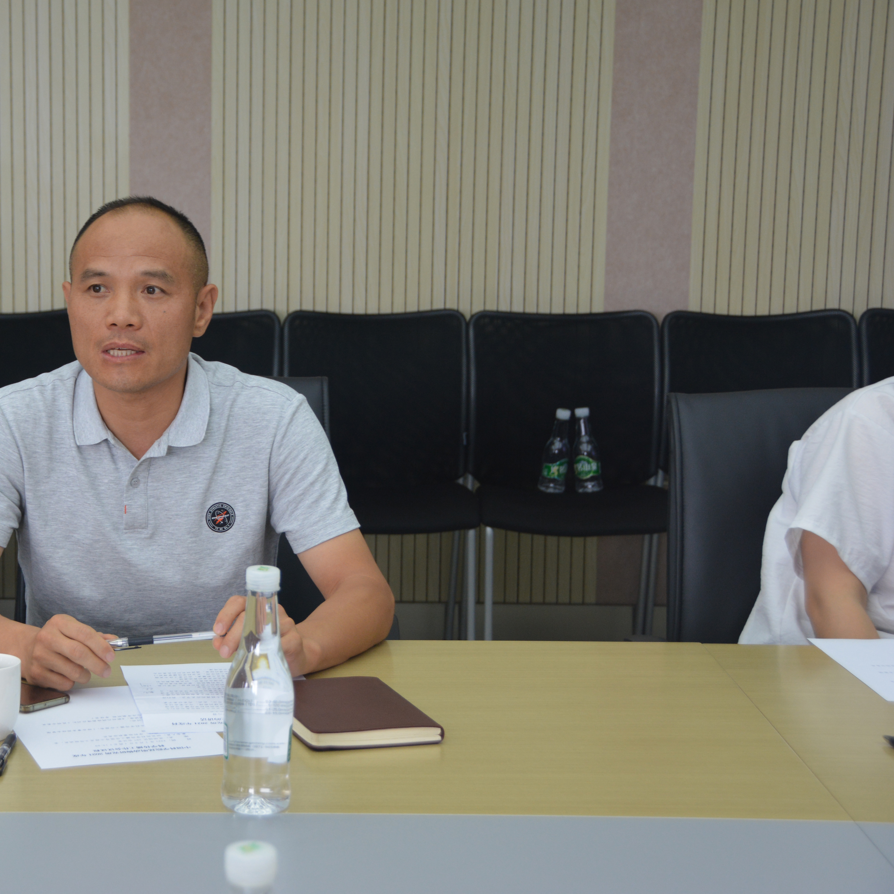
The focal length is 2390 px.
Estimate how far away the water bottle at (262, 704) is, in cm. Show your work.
Opposite edges: (263, 564), (255, 814)
Actual size ≈ 24.0 cm
Size in the image = √((263 − 255)² + (814 − 564)²) = 250 px
Depth = focal length × actual size ÷ size in the image = 2390 × 24.0 ÷ 250 = 229.4 cm
